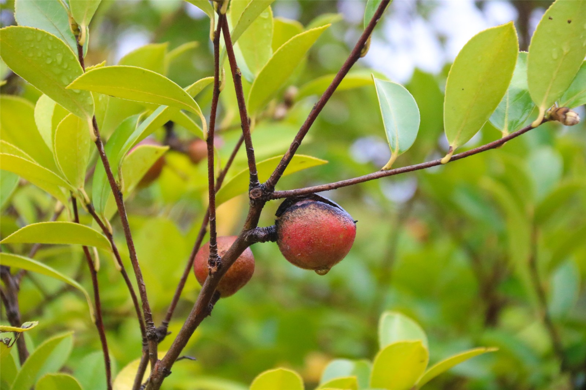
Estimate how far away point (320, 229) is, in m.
0.67
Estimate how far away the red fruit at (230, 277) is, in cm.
69.2
